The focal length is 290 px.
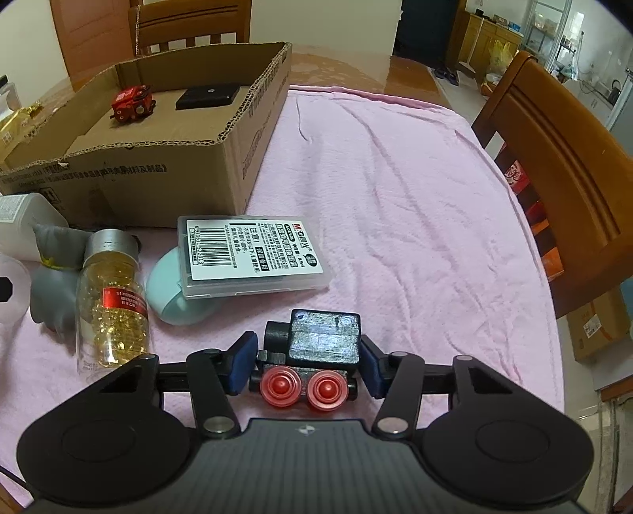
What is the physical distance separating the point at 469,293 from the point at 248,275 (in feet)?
0.48

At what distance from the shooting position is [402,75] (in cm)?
40.3

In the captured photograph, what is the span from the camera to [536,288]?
0.19 meters

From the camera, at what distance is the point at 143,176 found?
0.15 meters

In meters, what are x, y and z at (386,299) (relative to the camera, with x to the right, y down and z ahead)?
(0.049, 0.017, 0.179)

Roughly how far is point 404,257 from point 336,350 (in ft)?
0.33

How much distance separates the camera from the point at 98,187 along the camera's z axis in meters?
0.16

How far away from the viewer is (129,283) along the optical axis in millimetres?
147

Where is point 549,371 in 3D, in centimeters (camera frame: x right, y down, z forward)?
(17.8, 7.4, 15.3)

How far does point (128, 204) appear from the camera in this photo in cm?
17.3

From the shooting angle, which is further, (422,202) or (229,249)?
(422,202)

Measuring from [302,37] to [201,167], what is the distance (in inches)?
80.14

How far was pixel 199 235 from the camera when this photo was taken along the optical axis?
0.525ft

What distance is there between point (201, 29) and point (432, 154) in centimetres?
79.5

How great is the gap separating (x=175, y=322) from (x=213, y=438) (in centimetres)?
11.6

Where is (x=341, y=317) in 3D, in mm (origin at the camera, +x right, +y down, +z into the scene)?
(15, 21, 134)

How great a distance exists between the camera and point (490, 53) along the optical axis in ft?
7.18

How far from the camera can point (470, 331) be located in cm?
16.9

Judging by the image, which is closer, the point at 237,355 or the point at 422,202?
the point at 237,355

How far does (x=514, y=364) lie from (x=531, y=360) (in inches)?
0.74

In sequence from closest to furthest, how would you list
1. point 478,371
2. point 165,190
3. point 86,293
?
point 478,371 → point 86,293 → point 165,190

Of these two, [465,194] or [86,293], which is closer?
[86,293]

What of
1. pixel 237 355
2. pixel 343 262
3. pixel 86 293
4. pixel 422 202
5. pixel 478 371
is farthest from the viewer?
pixel 422 202
